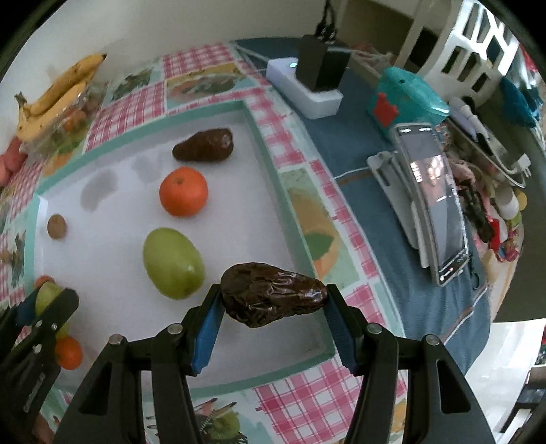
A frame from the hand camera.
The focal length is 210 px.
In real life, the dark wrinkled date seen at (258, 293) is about 5.3cm long.
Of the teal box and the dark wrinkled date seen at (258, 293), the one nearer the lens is the dark wrinkled date.
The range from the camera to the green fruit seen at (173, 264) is 11.5cm.
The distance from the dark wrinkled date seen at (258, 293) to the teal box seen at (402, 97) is 24.2cm.
